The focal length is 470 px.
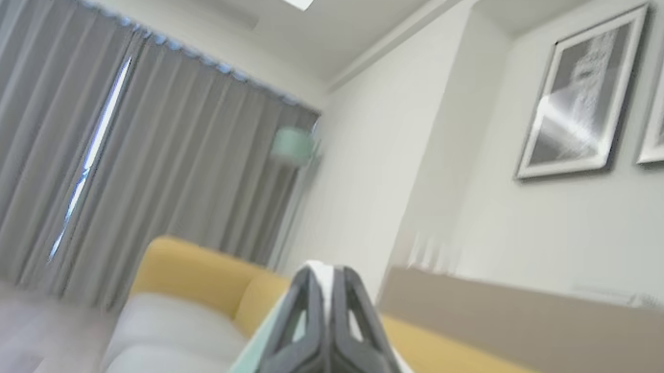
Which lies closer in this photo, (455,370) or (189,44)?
(455,370)

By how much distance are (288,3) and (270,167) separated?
3.955 feet

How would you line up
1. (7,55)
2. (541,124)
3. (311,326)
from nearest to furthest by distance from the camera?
(311,326)
(541,124)
(7,55)

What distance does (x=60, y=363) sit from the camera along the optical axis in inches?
74.97

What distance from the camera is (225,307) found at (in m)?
2.669

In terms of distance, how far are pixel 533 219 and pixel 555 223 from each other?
0.104 m

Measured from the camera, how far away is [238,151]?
3696 millimetres

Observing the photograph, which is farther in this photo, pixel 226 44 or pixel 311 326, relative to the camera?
pixel 226 44

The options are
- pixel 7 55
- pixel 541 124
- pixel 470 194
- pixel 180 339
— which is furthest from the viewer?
pixel 7 55

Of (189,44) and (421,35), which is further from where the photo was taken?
(189,44)

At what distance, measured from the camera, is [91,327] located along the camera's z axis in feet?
8.680

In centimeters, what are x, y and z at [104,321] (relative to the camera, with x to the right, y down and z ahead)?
(-142.7, 84.3, 281.4)

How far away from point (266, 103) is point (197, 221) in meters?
1.090

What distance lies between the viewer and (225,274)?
2.702 metres

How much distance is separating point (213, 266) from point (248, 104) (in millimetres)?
1535

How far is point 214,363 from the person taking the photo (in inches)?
54.20

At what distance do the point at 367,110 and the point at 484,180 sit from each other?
1079 millimetres

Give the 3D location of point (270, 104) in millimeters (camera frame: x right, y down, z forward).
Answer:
(-496, -651, 3851)

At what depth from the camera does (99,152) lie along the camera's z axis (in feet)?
10.892

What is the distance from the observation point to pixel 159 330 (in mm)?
1630

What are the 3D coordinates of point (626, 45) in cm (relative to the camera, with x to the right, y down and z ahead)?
(98.8, -47.2, 164.1)

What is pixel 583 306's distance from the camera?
3.607 feet

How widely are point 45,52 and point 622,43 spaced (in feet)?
11.097
